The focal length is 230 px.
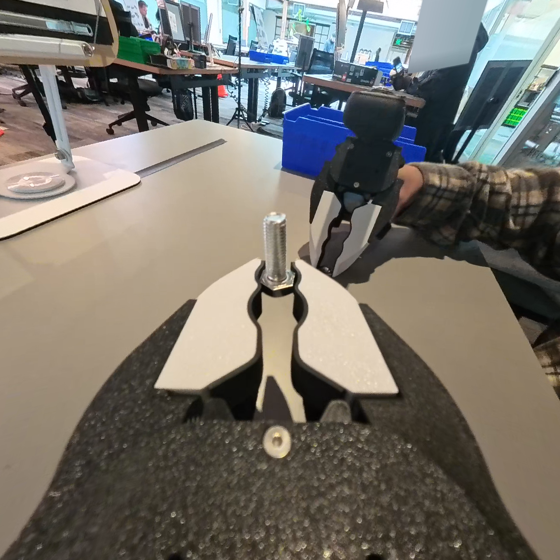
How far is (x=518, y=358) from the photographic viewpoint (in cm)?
23.9

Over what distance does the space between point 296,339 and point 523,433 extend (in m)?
0.238

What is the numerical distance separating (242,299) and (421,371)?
6.5cm

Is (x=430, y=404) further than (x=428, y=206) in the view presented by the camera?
No

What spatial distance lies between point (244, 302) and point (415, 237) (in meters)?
0.392

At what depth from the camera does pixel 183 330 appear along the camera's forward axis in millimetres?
80

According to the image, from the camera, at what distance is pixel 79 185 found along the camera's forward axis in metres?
0.351

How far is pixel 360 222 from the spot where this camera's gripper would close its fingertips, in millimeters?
159

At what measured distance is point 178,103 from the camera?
2.796 m

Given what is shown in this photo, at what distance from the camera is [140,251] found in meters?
0.274

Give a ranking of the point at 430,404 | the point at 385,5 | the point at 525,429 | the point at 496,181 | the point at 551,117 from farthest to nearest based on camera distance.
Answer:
the point at 551,117 > the point at 385,5 > the point at 496,181 > the point at 525,429 > the point at 430,404

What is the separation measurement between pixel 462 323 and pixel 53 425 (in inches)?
14.52

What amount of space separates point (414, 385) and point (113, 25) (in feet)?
1.727

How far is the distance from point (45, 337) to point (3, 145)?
10.313 feet

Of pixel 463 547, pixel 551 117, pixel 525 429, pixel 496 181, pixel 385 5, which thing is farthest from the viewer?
pixel 551 117

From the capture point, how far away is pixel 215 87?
281.5 centimetres

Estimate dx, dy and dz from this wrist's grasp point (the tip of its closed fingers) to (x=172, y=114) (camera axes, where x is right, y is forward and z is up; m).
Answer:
(-1.610, 3.377, 2.471)

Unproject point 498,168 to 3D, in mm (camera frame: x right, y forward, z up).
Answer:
(303, 326, 155)

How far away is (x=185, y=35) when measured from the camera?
8.832 feet

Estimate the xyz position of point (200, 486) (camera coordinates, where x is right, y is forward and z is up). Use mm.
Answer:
(-14, 43, -38)

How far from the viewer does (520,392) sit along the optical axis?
0.694ft

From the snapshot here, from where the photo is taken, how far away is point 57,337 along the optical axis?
0.189m

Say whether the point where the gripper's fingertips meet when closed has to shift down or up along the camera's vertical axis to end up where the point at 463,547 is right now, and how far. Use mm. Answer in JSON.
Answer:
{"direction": "down", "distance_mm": 53}

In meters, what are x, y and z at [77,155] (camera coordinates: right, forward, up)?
(-0.373, 0.432, 0.229)

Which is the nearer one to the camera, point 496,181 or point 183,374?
point 183,374

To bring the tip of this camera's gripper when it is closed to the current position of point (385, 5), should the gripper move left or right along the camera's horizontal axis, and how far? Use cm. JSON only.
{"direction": "right", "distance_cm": 85.8}
